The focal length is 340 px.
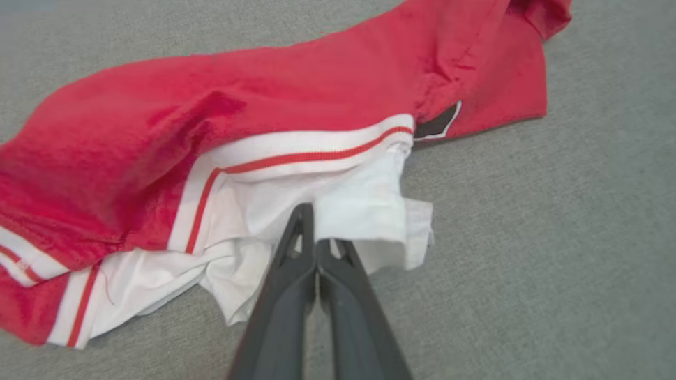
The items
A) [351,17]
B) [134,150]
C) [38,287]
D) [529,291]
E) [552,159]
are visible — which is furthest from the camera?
[351,17]

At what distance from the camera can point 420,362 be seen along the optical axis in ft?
0.543

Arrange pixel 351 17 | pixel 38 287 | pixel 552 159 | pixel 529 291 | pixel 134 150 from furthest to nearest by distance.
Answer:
pixel 351 17 → pixel 552 159 → pixel 529 291 → pixel 38 287 → pixel 134 150

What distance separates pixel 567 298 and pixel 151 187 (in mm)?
208

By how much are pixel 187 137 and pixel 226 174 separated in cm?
2.4

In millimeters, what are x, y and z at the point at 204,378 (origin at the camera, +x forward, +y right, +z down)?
(155, -59, 84)

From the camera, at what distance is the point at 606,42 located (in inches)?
9.72

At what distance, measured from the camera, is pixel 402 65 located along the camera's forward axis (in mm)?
176

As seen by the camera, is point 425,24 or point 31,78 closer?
point 425,24

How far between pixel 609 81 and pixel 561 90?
0.129 ft

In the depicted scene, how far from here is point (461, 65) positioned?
17.6cm

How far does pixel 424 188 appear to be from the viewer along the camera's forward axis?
0.633ft

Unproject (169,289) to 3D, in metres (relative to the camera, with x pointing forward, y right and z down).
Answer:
(0.156, -0.076, 0.045)

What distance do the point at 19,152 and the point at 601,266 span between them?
0.894ft

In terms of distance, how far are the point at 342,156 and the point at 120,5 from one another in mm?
257

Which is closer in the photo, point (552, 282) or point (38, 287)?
point (38, 287)

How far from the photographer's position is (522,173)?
20.0cm

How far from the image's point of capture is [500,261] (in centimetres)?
18.3

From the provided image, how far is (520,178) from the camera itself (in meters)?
0.199

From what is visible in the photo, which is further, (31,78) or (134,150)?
(31,78)

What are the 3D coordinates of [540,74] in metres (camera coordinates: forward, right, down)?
(0.212, 0.125, -0.071)

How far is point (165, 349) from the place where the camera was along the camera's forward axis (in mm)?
157

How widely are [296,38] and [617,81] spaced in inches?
8.73
